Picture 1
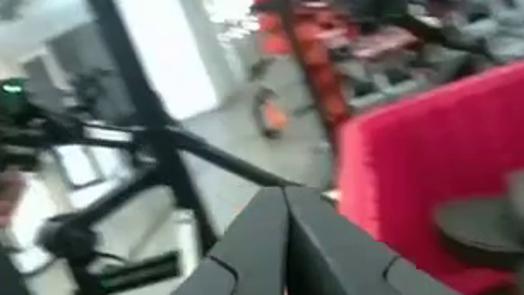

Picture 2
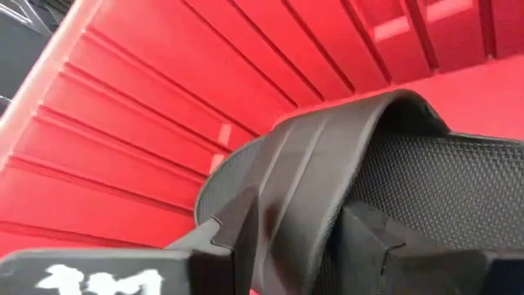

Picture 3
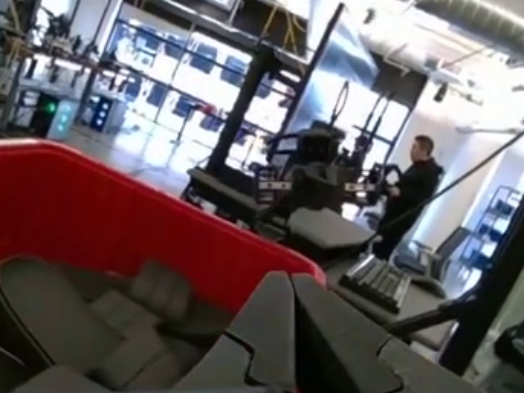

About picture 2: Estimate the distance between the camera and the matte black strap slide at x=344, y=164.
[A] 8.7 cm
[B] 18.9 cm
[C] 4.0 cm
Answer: [A]
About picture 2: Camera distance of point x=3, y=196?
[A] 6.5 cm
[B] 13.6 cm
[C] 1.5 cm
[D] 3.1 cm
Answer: [B]
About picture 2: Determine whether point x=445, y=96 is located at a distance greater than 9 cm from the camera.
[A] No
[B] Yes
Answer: [B]
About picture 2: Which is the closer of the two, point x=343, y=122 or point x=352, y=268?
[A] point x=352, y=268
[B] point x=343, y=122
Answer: [A]
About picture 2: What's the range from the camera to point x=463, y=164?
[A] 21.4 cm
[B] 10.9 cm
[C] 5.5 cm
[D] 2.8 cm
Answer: [B]
